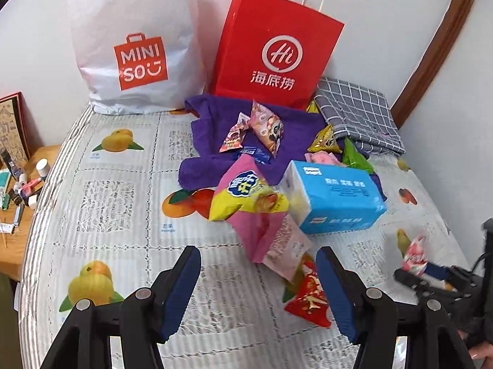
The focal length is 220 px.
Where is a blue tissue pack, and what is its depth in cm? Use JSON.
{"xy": [334, 199], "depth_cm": 27.5}
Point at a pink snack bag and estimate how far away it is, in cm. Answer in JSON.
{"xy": [262, 217], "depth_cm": 24.8}
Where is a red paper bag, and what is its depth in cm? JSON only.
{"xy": [276, 49], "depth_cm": 36.4}
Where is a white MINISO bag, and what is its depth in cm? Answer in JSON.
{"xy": [137, 42], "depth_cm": 25.4}
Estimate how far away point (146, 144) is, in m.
0.32
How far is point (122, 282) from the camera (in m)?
0.18
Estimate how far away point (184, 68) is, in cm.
33.0
